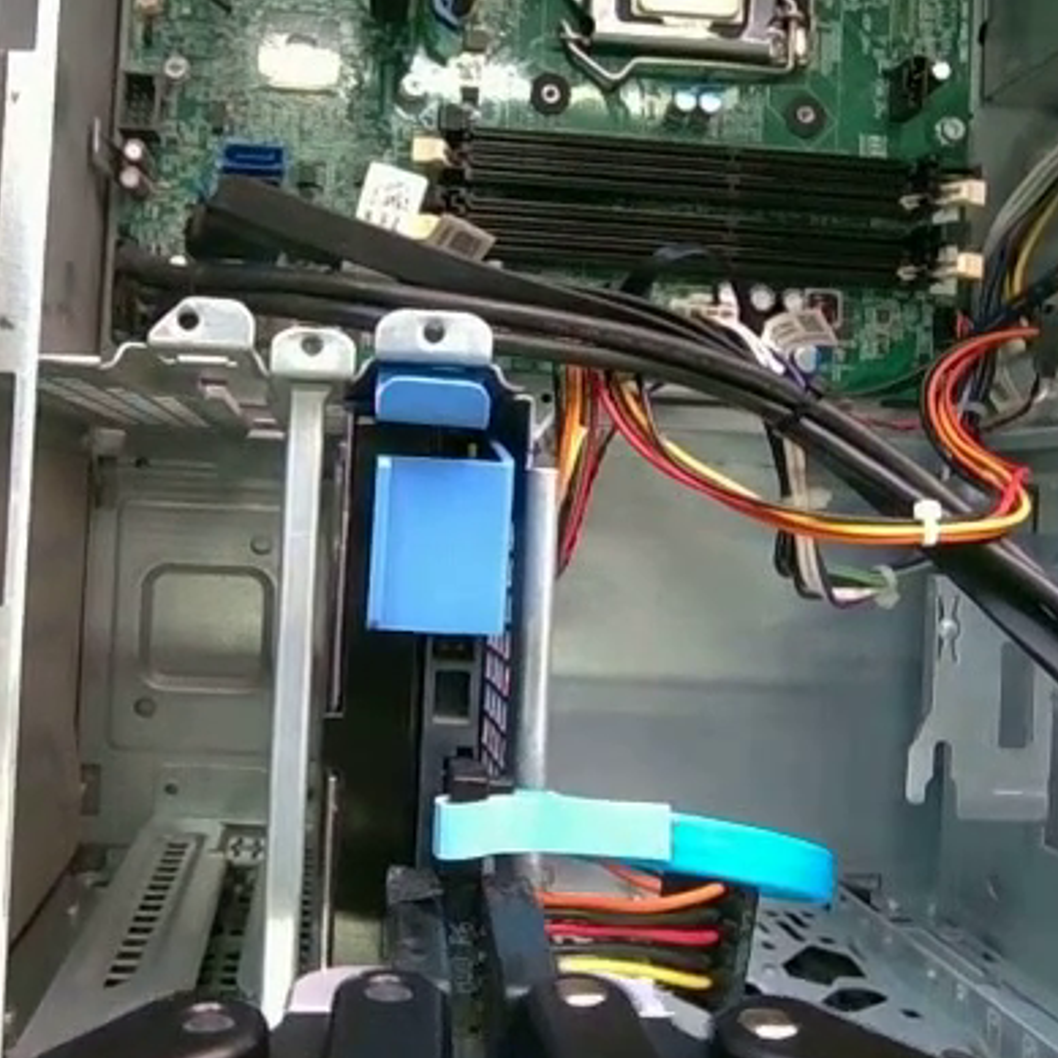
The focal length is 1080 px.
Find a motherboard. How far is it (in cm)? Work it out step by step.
Pixel: (673, 55)
Edges: (129, 59), (970, 114)
Size in the image = sqrt((970 - 129)^2 + (114 - 59)^2) = 843 px
Actual size ≈ 24.4 cm
Distance from the camera = focal length * actual size / size in the image = 1080 * 24.4 / 843 = 31.3 cm
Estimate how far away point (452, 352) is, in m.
0.16
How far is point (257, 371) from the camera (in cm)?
17.2
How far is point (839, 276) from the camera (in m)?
0.30
